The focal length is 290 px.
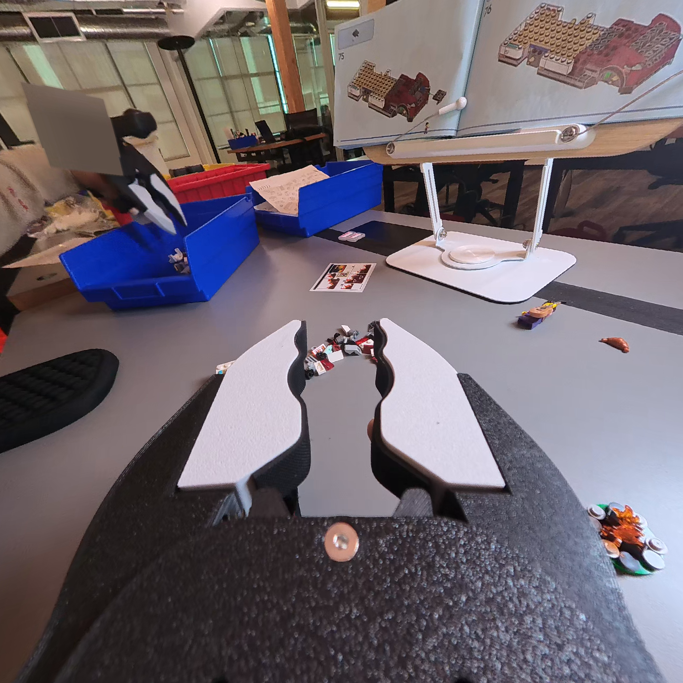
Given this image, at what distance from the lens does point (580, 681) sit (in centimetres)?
3.6

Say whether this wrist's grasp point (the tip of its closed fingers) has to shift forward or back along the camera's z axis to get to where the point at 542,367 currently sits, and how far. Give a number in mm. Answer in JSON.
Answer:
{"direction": "forward", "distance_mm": 109}

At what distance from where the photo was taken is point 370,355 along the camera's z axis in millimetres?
301

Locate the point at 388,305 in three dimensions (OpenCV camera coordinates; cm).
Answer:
(6.2, -4.7, 37.2)

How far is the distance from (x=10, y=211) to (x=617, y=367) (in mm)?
767

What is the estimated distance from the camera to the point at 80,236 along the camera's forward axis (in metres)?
0.912

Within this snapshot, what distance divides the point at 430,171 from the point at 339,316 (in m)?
0.242

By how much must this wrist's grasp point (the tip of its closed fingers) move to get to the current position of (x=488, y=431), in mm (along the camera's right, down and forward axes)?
(38, 32, -70)

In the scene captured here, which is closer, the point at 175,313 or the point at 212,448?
the point at 212,448

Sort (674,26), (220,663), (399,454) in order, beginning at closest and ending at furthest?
(220,663), (399,454), (674,26)

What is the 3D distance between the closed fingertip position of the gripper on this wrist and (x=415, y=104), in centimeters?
33.0

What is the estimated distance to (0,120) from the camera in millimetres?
4011

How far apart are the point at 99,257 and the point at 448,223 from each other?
2.091 ft

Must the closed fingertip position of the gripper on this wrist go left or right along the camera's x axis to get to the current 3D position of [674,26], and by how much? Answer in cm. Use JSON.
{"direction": "right", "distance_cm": 23.6}

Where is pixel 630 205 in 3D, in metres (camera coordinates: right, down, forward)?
(2.400, -1.129, 2.377)

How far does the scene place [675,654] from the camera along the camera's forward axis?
0.122 metres

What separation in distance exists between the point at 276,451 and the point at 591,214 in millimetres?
3252

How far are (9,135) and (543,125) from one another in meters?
6.623

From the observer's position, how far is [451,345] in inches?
11.55

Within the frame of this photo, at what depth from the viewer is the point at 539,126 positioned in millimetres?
262

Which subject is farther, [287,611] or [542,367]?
[542,367]

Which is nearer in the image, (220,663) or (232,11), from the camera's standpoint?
(220,663)

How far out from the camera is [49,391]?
0.304m

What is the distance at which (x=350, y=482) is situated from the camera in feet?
0.656

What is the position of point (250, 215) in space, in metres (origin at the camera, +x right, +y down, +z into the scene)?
(-0.192, -0.266, 0.607)

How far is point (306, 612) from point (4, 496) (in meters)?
0.342

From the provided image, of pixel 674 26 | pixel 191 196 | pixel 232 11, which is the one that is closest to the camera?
pixel 674 26
